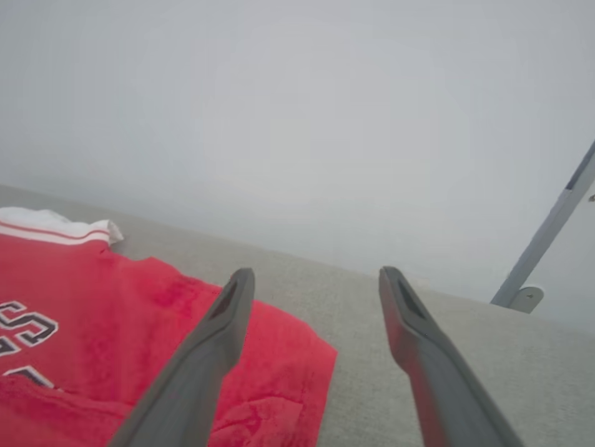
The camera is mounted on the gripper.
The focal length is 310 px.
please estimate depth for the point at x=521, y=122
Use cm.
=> 37.0 cm.
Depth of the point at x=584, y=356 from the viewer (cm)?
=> 29.2 cm.
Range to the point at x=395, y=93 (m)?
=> 0.379 m.
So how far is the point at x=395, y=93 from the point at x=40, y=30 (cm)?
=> 49.3 cm.
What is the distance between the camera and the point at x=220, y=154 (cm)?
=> 47.4 cm.
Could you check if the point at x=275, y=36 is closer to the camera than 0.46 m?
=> Yes.
